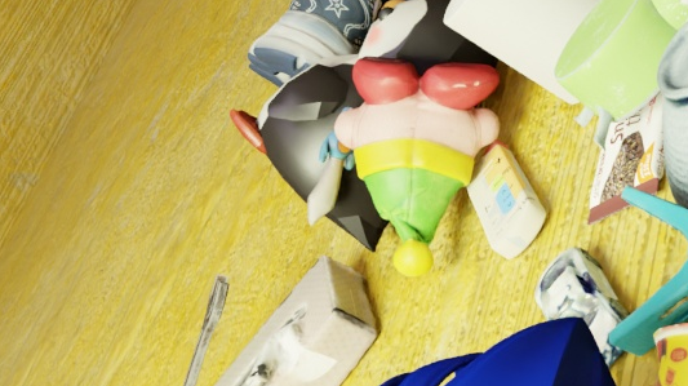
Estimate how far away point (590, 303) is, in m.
0.600
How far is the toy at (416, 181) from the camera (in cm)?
77.4
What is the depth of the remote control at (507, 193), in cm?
76.0
